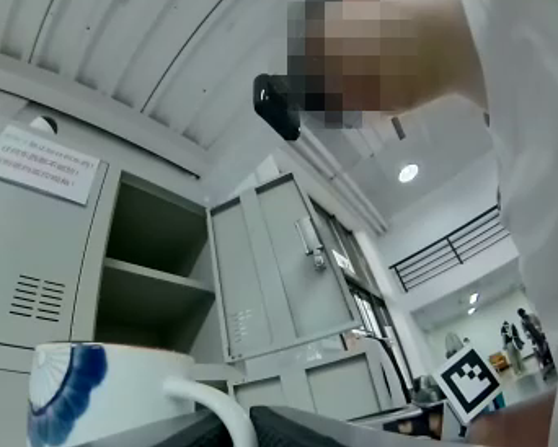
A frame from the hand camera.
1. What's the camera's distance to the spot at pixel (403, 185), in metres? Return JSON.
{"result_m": 5.986}
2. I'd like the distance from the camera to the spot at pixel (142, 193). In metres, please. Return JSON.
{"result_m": 0.553}
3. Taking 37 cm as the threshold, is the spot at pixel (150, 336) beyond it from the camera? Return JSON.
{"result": true}
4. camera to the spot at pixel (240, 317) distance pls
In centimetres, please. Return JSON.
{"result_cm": 46.3}
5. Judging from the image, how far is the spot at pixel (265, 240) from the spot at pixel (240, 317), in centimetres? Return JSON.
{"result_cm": 17.6}
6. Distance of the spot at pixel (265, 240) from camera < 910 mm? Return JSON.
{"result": true}
